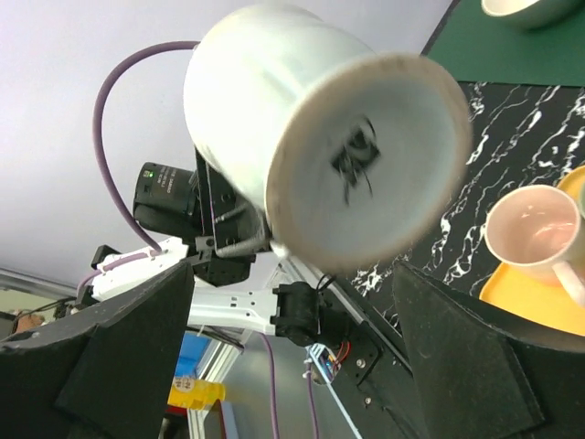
is the mug at (535, 233) sitting to the right of the fingers? Answer in JSON.
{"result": true}

When the mug at (535, 233) is moved to the yellow tray at (545, 305), is the motion up or down in the image? Answer in JSON.
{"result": "down"}

Horizontally, is the gripper to the left or right of the yellow tray at (545, 305) in the frame? Answer in JSON.
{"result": "left"}

